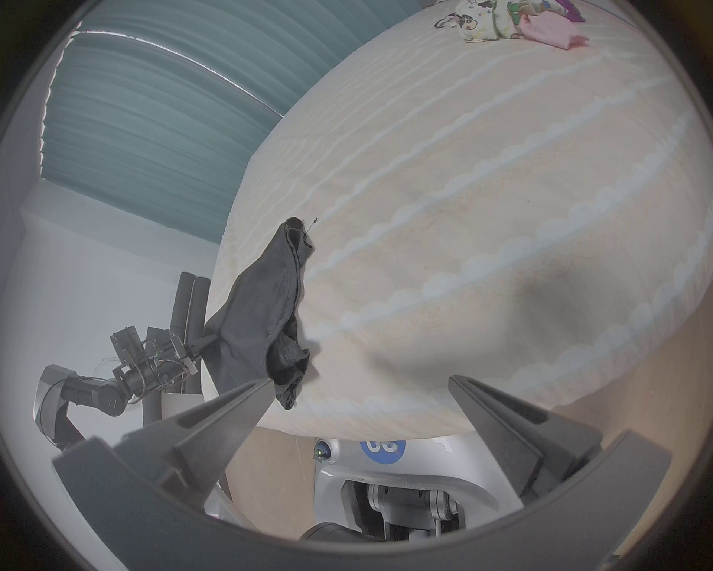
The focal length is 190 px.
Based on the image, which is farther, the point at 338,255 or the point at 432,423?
the point at 338,255

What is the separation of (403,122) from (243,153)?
174.5 centimetres

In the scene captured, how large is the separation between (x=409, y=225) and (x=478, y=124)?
0.436 ft

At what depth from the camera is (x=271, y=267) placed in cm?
26.6

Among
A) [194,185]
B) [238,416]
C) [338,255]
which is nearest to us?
[238,416]

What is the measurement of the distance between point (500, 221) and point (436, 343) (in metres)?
0.097

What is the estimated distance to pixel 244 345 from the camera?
262mm

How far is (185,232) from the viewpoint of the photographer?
1.722 meters

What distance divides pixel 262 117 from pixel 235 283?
60.57 inches

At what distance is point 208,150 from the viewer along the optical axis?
1146mm

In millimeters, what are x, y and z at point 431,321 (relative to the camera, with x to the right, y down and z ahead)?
(52, 24, 127)

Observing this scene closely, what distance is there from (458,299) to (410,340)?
0.044m

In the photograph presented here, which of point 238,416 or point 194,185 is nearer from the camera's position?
point 238,416

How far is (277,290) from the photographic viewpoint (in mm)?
249

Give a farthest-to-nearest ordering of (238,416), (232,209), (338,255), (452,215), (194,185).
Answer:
1. (194,185)
2. (232,209)
3. (338,255)
4. (452,215)
5. (238,416)

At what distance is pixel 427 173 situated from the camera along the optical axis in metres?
0.161

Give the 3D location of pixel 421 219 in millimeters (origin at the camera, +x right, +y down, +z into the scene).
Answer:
(55, -57, 154)

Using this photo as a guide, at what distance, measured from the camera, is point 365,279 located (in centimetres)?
17.3

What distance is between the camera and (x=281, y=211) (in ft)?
1.147

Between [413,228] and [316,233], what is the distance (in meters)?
0.136

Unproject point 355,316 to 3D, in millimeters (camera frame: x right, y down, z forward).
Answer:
(0, 26, 169)

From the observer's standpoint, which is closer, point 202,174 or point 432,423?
point 432,423

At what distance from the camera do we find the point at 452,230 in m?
0.134
